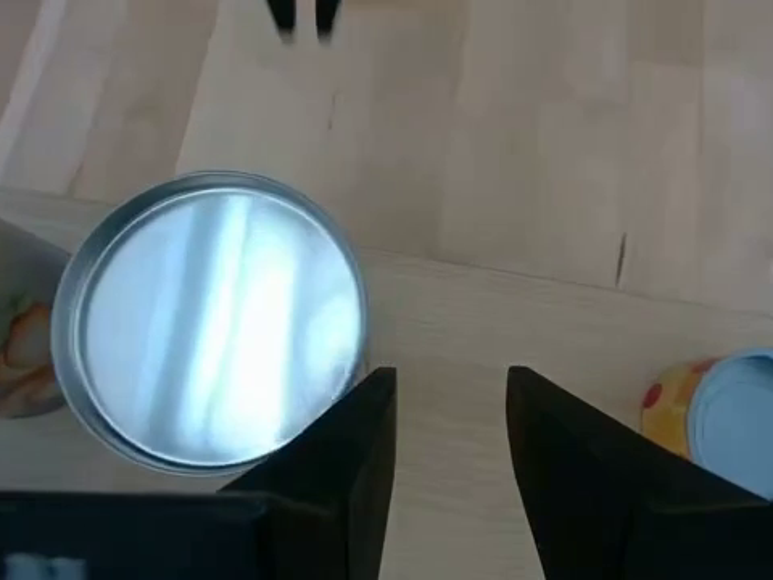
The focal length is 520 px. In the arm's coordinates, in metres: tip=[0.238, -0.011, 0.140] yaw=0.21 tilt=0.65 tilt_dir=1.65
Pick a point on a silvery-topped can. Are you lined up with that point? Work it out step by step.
Silvery-topped can: pixel (211, 323)
Going straight down, the gripper lands at: (394, 424)
Error right in the picture: about -0.052 m
Error up in the picture: about 0.014 m
Picture right, in the arm's axes = (cos(yaw), sin(yaw)) = (cos(0.21), sin(0.21)) = (0.978, 0.208)
Picture up, in the arm's axes = (-sin(yaw), cos(yaw)) = (-0.208, 0.978)
Move = error right * picture right + error up * picture up = -0.052 * (0.978, 0.208) + 0.014 * (-0.208, 0.978) = (-0.054, 0.003) m
Target = tip + move = (0.238, -0.011) + (-0.054, 0.003) = (0.184, -0.008) m
Length of the move = sqrt((-0.054)^2 + 0.003^2) = 0.054 m
Lined up (within 0.02 m)? 0.054 >= 0.02, so no
